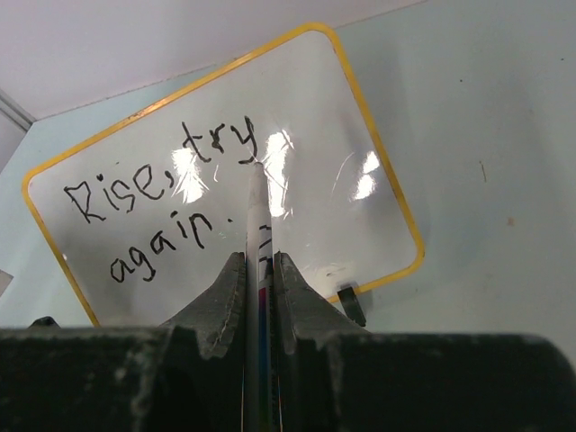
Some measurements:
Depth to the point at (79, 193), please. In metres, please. 0.324 m
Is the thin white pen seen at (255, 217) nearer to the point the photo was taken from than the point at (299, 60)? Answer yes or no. yes
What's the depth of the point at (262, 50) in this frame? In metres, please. 0.291 m
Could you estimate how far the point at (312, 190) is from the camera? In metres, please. 0.310 m
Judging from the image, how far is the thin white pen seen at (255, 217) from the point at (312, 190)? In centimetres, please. 16.1 cm
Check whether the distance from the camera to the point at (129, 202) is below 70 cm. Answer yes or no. yes
